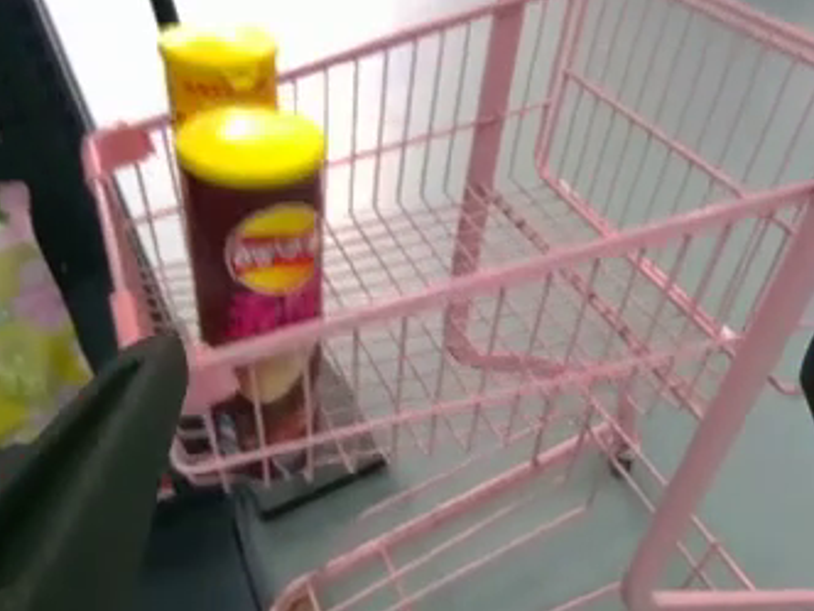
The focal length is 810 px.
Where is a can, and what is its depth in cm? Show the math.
Location: (221, 62)
Opposite edges: (167, 77), (276, 59)
Apparent span = sqrt((276 - 167)**2 + (77 - 59)**2) = 110 px
Physical span ~ 6.3 cm
Distance from the camera = focal length * physical span / apparent span = 810 * 6.3 / 110 = 46.4 cm
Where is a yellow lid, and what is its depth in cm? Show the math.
Location: (248, 148)
Opposite edges: (175, 147), (324, 147)
Apparent span = 324 - 175 = 149 px
Physical span ~ 6.5 cm
Distance from the camera = focal length * physical span / apparent span = 810 * 6.5 / 149 = 35.3 cm
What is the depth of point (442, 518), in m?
1.146
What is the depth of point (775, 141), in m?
1.977
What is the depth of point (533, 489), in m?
1.204
